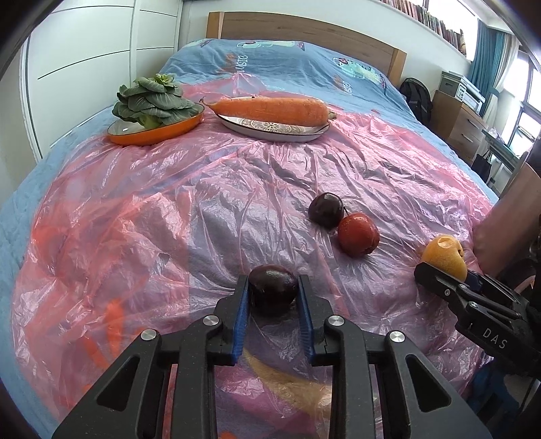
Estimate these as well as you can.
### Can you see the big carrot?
Yes

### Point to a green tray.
This image doesn't seem to have a green tray in it.

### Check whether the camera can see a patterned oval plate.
Yes

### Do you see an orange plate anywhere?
Yes

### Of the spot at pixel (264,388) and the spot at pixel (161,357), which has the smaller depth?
The spot at pixel (161,357)

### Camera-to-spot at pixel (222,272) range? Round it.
About 12 centimeters

